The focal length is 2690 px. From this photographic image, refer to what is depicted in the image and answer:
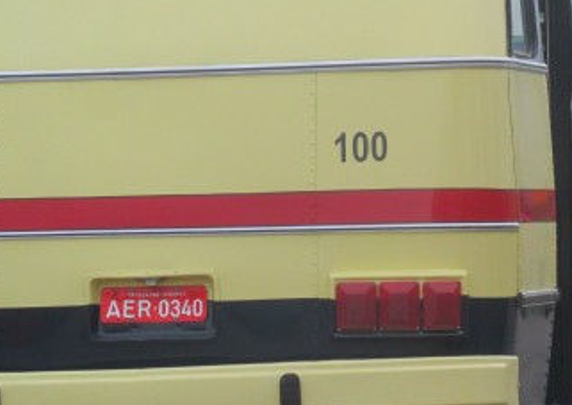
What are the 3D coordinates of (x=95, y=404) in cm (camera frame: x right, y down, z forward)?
(-69, 73, 979)

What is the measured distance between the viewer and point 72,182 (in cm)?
999

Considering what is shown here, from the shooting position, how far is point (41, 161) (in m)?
10.0

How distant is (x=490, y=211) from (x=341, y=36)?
846 mm

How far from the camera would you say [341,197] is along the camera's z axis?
9.79 metres

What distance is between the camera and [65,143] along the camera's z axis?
10011 millimetres

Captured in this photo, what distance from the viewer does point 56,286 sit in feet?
32.7

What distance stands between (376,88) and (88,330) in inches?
54.6

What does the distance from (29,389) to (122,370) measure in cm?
35

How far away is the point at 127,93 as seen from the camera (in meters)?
9.99

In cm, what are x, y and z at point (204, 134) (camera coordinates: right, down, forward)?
(-30, -25, 990)

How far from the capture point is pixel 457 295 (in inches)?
381

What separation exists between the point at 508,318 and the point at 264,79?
4.10ft

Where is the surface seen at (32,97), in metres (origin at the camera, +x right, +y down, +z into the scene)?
(-0.94, -0.39, 10.07)

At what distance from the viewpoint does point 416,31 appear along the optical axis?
9.84 meters

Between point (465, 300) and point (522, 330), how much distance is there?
15.3 inches

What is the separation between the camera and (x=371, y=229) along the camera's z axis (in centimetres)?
975

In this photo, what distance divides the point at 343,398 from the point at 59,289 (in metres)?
1.16
